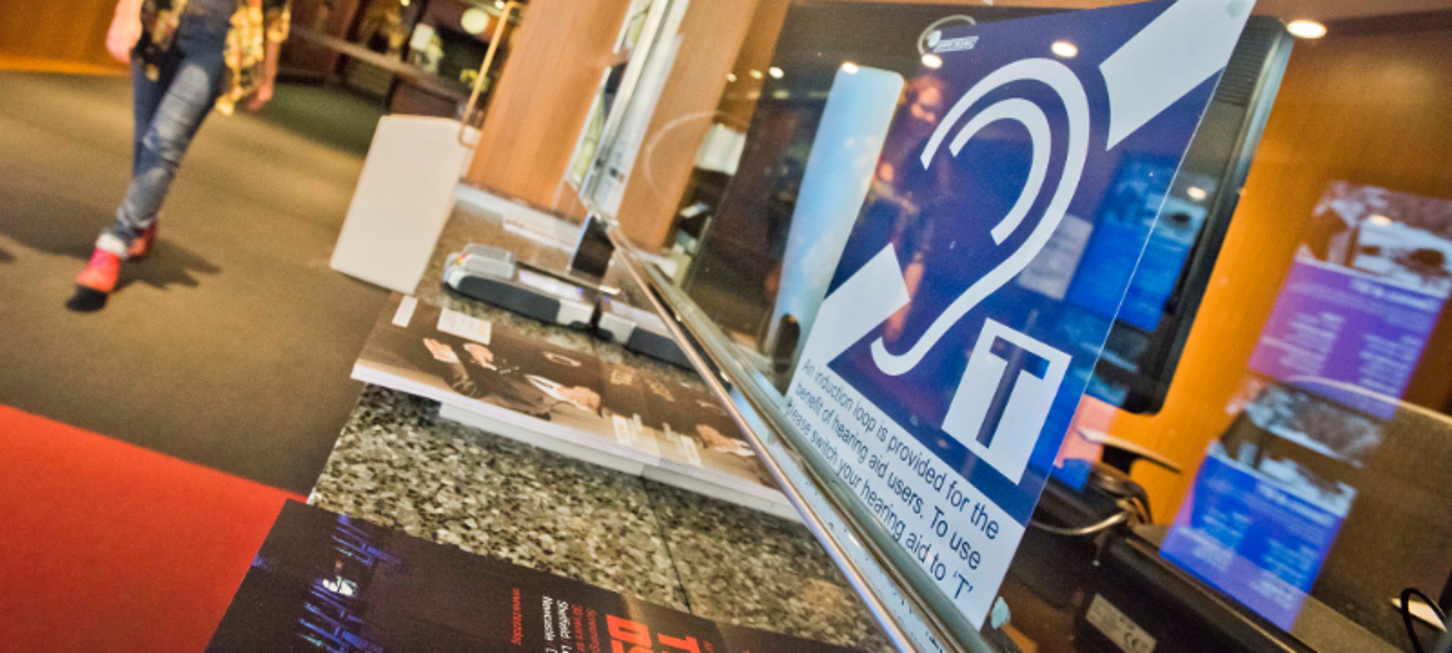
(1) For this image, determine the depth of the blue jeans near (167, 124).
(A) 6.731 m
(B) 3.436 m
(C) 1.754 m
(D) 0.895 m
Solution: B
(2) Can you measure the blue jeans near (167, 124) to the spot at (1157, 147)?
(A) 1.580 m
(B) 3.471 m
Solution: B
(3) Between the spot at (1236, 253) and the spot at (1422, 11), what's the distance?
(A) 0.122 m
(B) 0.186 m
Solution: B
